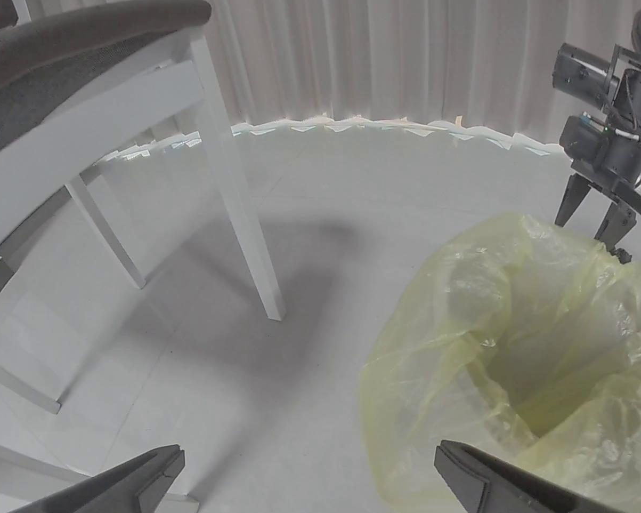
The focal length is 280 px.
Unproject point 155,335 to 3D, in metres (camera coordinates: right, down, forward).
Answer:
(-0.322, 0.143, 0.468)

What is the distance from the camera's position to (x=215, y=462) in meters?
0.293

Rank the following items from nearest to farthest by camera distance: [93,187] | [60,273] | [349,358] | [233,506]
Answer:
[233,506] → [349,358] → [60,273] → [93,187]

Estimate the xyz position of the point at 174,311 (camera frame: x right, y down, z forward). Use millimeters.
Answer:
(-297, 104, 510)

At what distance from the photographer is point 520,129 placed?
1.062 meters

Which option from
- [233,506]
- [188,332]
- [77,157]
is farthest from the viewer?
[188,332]

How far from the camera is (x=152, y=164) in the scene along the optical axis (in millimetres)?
1307

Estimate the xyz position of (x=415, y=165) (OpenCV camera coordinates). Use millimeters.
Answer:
(313, -307, 894)

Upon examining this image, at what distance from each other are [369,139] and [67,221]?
138.7 cm

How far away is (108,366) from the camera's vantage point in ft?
1.375

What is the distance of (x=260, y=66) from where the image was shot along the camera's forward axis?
1.182 meters

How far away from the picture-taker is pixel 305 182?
850 millimetres

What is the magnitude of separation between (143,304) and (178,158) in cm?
100.9

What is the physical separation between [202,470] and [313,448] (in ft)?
0.530

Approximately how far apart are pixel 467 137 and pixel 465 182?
47.1cm

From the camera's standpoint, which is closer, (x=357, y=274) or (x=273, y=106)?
(x=357, y=274)

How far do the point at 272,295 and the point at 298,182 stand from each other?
519 millimetres

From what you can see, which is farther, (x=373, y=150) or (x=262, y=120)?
(x=262, y=120)

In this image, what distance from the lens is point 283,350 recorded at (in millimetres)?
426

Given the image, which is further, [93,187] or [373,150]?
[93,187]

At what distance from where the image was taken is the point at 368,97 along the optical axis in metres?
1.161

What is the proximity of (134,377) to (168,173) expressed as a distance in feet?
3.279

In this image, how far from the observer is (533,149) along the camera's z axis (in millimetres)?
1032
